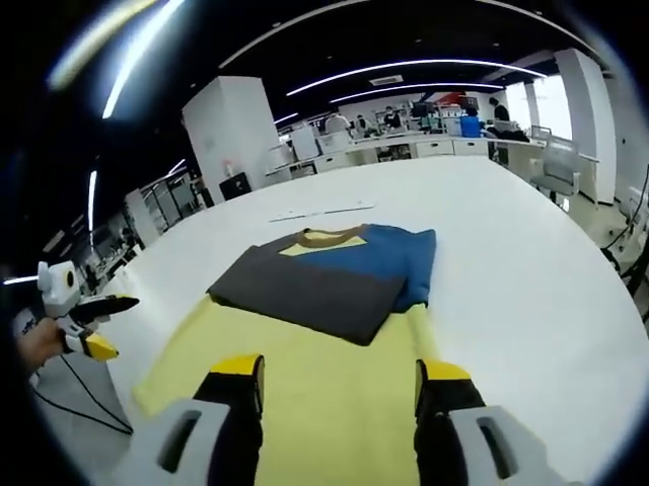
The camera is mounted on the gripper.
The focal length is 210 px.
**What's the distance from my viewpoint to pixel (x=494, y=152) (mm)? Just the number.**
2801

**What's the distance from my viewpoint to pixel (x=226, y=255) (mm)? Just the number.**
455

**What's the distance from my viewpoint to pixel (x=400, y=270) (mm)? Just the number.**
244

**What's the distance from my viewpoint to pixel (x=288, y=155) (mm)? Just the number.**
2543

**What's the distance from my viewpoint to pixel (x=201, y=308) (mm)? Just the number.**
280

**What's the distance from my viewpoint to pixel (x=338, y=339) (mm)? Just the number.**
190

